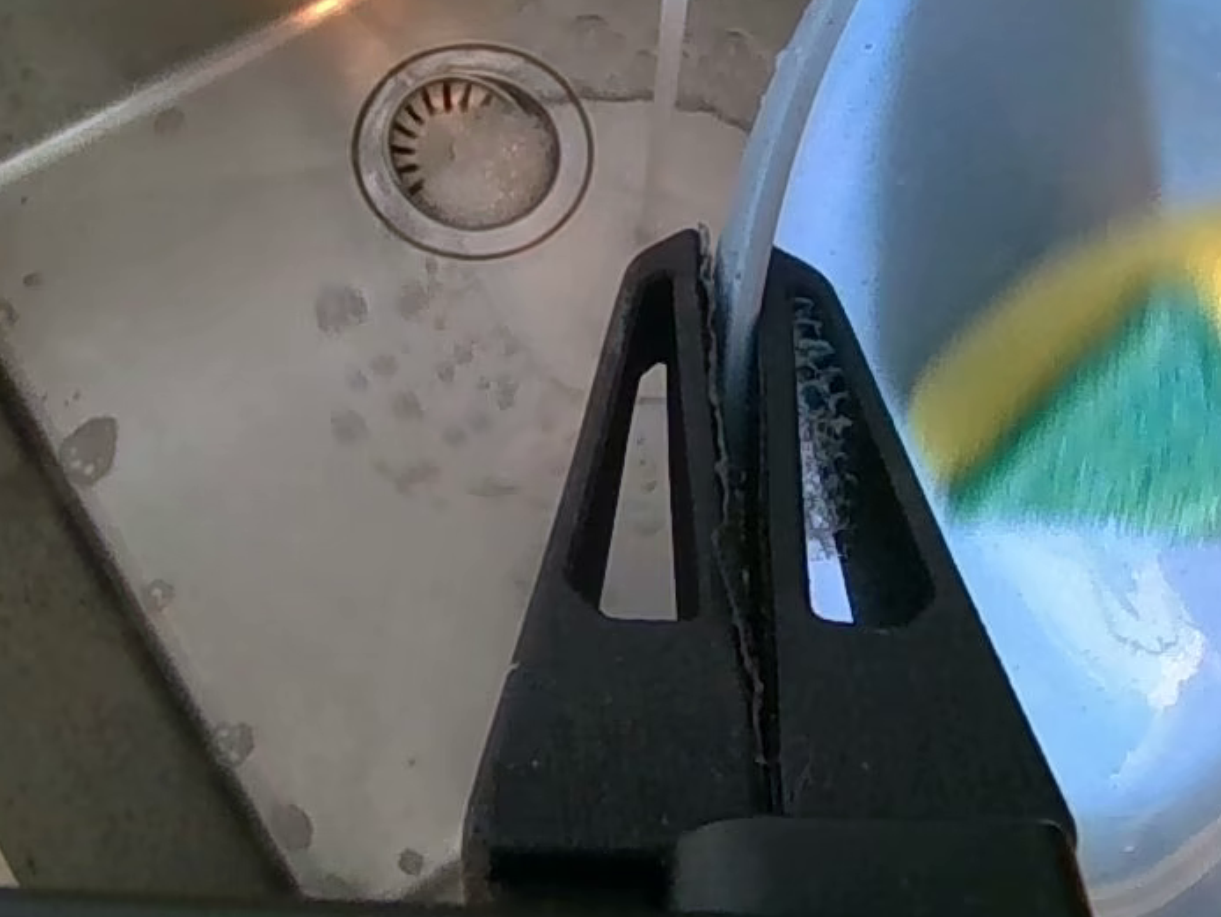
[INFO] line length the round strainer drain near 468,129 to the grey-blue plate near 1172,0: 397 millimetres
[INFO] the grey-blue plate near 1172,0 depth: 190 millimetres
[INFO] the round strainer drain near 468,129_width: 112 millimetres
